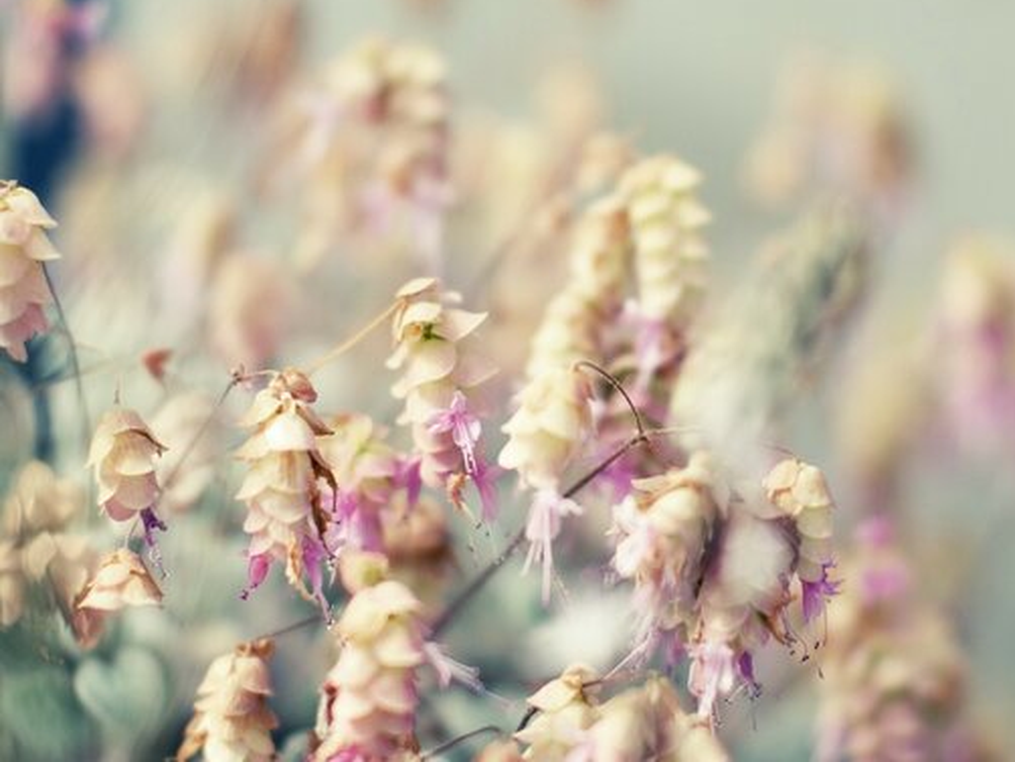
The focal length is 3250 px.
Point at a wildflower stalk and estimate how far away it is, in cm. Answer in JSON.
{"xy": [522, 532], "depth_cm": 59.2}
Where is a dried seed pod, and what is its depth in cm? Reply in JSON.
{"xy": [286, 486], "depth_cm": 54.3}
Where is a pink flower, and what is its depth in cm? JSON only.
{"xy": [546, 530], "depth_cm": 56.8}
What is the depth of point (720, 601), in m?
0.54
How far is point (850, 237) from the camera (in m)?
0.64
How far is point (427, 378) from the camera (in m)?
0.56
